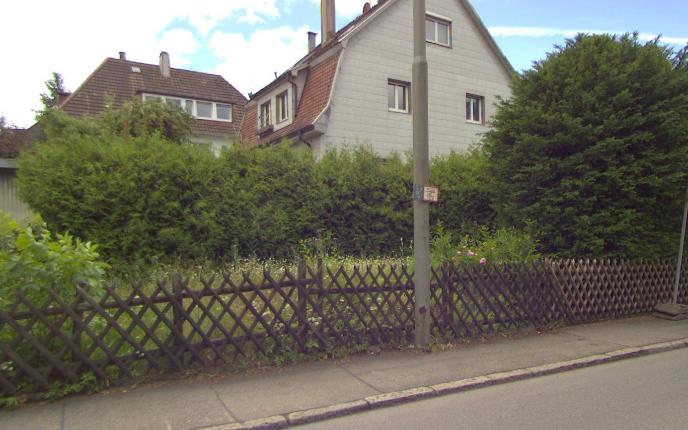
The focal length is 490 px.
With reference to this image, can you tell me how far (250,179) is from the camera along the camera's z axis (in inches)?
394

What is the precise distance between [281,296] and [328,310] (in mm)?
883

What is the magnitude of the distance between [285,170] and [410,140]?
4433 mm

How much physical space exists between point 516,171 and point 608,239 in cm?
208

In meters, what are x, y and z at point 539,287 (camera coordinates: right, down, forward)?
(3.15, 1.12, 7.76)

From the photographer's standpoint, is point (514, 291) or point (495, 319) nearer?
point (495, 319)

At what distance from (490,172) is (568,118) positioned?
291 cm

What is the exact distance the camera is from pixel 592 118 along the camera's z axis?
9.37m

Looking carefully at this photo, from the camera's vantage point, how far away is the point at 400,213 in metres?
11.0

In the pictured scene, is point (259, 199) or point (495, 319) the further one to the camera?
point (259, 199)

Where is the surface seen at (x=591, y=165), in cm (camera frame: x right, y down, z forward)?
(463, -88, 907)

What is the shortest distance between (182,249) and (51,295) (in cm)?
426

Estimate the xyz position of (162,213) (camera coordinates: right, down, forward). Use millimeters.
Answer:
(-3277, -16, 8893)

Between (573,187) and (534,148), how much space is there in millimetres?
1149

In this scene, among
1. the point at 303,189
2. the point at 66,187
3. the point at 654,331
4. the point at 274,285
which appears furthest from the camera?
the point at 303,189

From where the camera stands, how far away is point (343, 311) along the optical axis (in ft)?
22.1

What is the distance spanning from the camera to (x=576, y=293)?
8.74 meters

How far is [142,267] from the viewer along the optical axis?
332 inches

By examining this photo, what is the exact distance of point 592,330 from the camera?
735 cm

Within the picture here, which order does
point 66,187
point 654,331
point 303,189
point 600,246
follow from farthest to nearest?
point 303,189 → point 600,246 → point 66,187 → point 654,331

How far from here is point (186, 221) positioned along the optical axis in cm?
898

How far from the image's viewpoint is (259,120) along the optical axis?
21.8 meters

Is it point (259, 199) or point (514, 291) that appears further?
point (259, 199)
